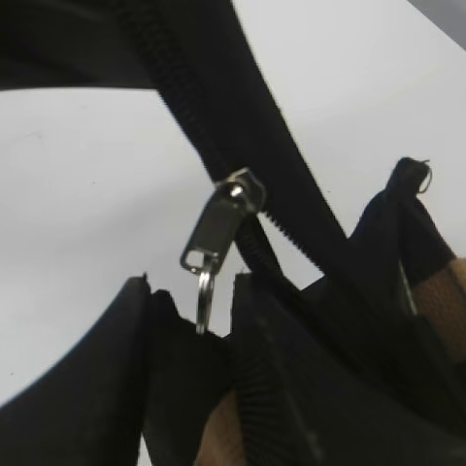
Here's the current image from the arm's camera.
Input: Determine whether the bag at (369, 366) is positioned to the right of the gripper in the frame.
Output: yes
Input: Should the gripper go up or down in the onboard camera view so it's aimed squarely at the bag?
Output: down
